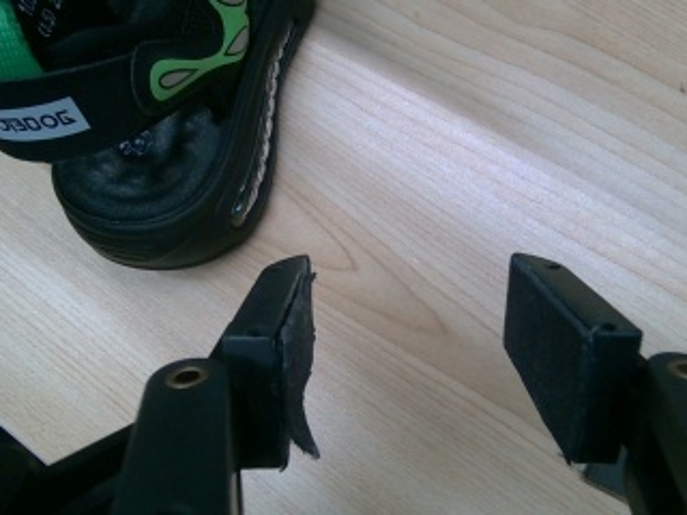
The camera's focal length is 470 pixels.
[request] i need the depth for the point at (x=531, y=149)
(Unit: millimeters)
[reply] 175
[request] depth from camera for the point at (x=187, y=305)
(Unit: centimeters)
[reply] 17.7
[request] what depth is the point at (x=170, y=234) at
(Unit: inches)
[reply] 6.0
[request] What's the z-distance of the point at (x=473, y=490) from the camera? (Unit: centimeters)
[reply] 15.4
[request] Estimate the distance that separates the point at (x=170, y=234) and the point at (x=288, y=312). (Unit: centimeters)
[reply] 8.7
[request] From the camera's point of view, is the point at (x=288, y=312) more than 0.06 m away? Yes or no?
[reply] Yes
